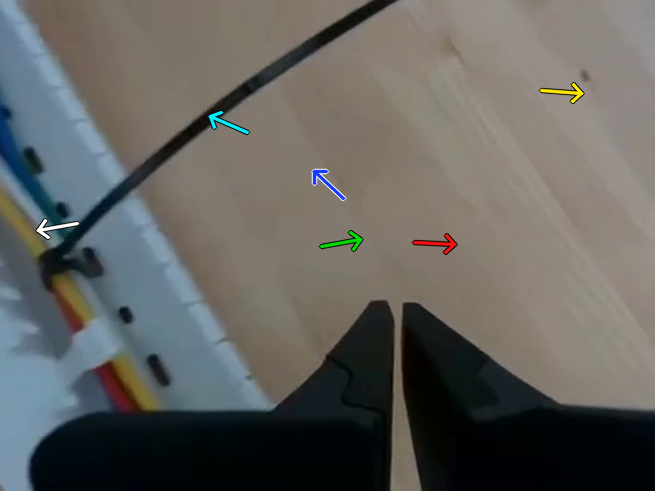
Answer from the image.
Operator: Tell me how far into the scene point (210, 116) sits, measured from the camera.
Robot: 20.0 centimeters
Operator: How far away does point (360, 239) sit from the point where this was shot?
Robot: 19.3 centimeters
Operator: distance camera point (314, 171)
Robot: 19.9 centimeters
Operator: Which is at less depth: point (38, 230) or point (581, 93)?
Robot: Point (38, 230)
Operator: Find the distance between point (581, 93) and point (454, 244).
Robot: 10.4 centimeters
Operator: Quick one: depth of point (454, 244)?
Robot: 19.5 centimeters
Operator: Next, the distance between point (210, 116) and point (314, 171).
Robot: 5.2 centimeters
